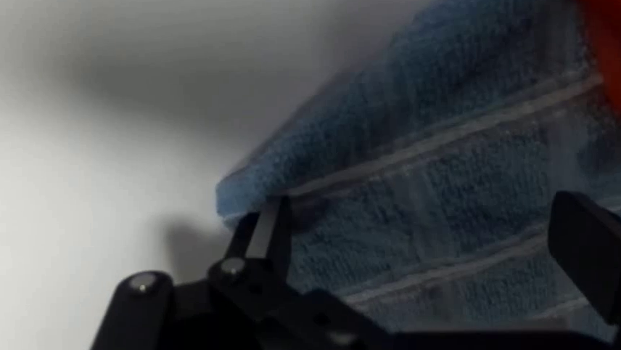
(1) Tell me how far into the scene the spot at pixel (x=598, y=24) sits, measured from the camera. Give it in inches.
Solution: 4.9 inches
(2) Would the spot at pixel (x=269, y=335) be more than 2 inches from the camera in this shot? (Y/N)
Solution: Y
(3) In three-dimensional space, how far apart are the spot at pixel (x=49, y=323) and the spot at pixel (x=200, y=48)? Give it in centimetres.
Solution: 11.1 centimetres
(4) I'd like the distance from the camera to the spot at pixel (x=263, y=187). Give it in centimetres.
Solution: 14.8 centimetres
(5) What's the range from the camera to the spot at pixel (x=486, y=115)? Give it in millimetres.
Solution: 140 millimetres
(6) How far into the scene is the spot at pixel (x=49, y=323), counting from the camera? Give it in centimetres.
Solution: 17.1 centimetres
